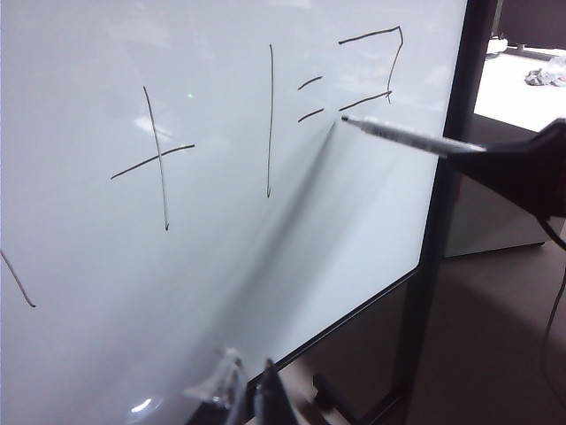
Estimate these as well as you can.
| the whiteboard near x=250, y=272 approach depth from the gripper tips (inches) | 10 |
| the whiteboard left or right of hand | left |
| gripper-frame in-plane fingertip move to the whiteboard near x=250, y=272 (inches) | 1 left, 6 down |
